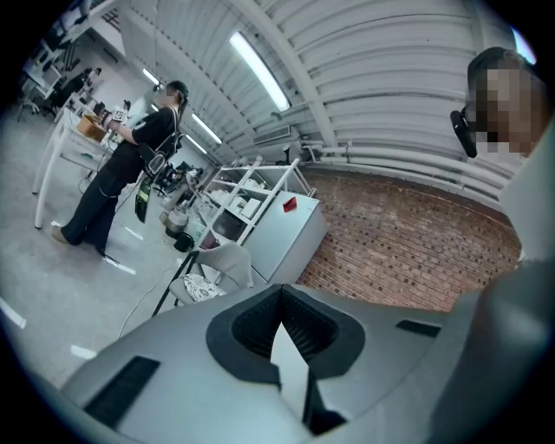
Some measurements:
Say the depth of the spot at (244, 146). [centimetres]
I'd say 370.8cm.

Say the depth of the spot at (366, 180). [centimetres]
I'd say 165.3cm.

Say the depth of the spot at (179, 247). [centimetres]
I'd say 175.3cm.

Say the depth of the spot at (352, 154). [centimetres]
I'd say 166.1cm.

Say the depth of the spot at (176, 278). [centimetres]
I'd say 67.2cm.

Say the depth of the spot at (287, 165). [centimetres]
I'd say 171.7cm.

